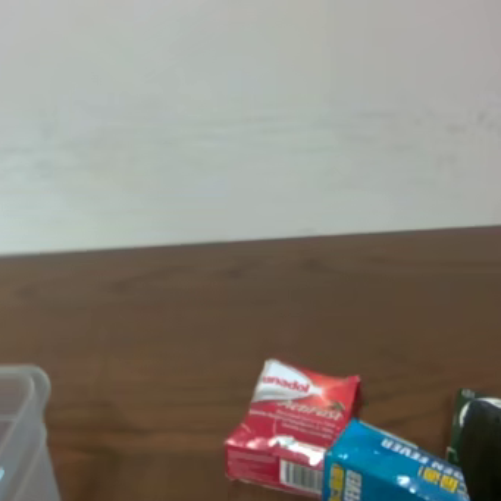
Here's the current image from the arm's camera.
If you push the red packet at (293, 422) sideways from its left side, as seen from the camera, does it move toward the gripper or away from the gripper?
away from the gripper
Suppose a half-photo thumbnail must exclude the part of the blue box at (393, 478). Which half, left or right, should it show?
left
